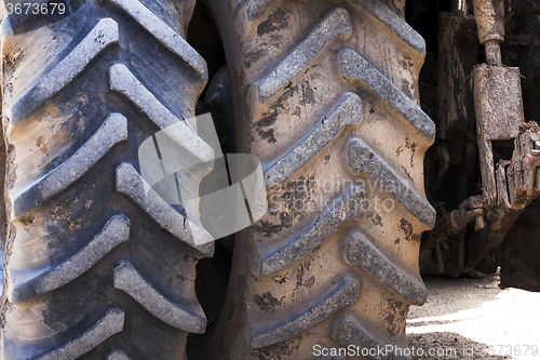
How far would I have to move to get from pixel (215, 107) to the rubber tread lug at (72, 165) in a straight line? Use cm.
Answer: roughly 59 cm
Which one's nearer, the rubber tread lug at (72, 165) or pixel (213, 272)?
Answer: the rubber tread lug at (72, 165)
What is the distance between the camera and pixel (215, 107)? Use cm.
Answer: roughly 206 cm
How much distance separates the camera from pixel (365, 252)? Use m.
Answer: roughly 1.75 m
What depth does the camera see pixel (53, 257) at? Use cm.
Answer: roughly 158 cm
